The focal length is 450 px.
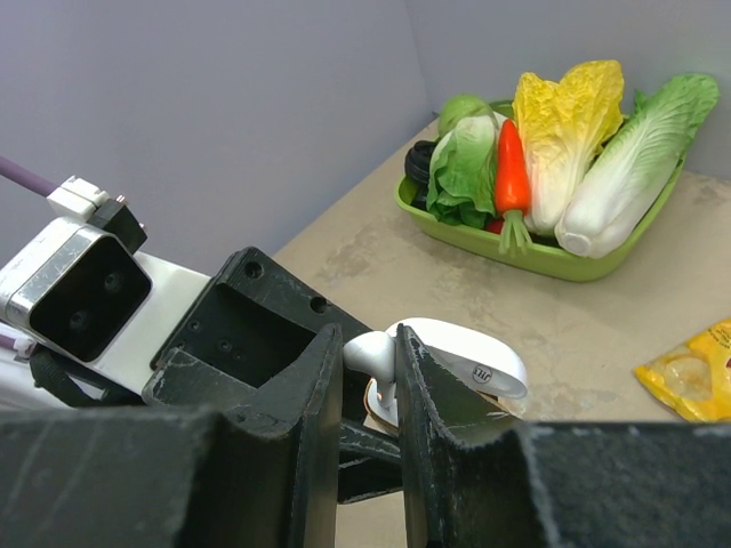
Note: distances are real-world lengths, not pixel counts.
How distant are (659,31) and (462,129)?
0.880ft

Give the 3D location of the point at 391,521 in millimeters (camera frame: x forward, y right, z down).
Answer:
(467, 17, 251)

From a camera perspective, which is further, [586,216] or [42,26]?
[42,26]

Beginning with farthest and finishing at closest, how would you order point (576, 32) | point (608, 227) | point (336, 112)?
point (336, 112) → point (576, 32) → point (608, 227)

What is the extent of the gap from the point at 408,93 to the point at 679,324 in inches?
25.79

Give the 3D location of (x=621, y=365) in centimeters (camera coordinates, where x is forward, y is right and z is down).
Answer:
(49.1, 27.3, 9.4)

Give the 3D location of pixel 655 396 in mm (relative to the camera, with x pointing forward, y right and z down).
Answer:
(459, 290, 120)

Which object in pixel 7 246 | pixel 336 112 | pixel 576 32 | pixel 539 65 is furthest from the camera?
pixel 336 112

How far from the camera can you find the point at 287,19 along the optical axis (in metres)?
0.69

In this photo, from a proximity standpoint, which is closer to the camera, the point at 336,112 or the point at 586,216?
the point at 586,216

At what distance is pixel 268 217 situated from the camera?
81.6 centimetres

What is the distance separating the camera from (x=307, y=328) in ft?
0.61

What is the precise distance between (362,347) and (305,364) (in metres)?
0.04

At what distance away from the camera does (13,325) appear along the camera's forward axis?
15.2cm

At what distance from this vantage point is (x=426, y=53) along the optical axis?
2.847 ft

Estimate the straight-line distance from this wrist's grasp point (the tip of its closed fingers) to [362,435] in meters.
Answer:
0.04

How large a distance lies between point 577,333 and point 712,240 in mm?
214

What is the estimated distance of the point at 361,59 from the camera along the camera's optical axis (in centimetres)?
80.8

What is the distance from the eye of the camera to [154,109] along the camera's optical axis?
626 mm

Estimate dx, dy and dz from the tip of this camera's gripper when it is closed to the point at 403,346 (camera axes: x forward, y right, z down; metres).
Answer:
(-0.030, 0.009, -0.001)

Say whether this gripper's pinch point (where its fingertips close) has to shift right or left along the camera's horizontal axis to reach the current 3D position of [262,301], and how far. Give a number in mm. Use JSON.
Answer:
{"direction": "left", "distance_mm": 45}

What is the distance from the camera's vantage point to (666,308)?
20.35 inches

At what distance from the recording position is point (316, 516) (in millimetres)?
74

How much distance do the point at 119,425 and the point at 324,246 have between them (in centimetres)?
75.9

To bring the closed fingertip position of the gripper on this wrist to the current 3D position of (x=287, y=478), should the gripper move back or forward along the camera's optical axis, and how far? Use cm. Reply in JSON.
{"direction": "back", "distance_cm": 9.7}

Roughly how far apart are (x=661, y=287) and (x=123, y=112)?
72.9 cm
